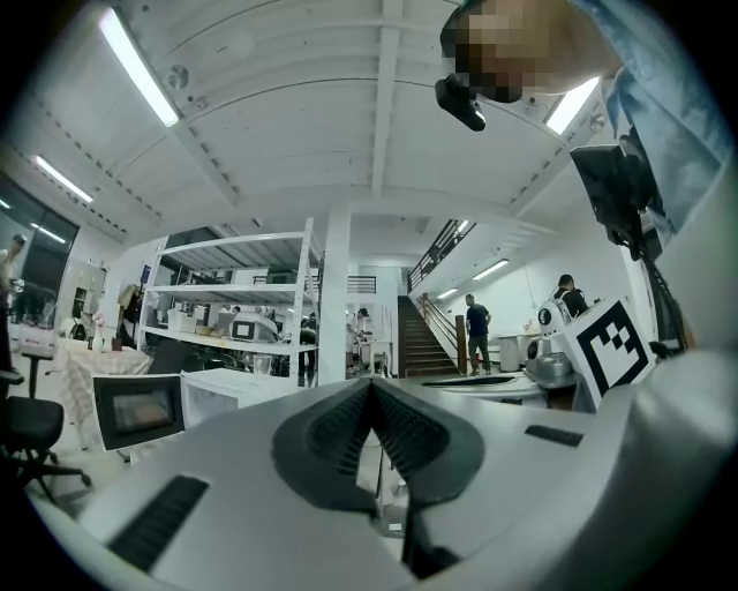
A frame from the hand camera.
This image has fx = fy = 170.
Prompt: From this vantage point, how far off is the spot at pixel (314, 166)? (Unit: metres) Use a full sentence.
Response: From the viewpoint of this photo, the spot at pixel (314, 166) is 1.63 m away.

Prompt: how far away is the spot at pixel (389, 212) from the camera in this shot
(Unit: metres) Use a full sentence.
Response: The distance from the camera to the spot at pixel (389, 212) is 2.06 m.

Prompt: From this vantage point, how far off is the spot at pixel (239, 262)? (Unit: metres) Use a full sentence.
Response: The range from the camera to the spot at pixel (239, 262) is 1.65 m.

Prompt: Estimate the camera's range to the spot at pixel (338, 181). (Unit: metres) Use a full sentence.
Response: The spot at pixel (338, 181) lies at roughly 1.86 m from the camera.

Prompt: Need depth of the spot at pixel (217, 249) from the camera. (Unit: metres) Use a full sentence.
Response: The z-distance from the camera to the spot at pixel (217, 249) is 1.34 m.

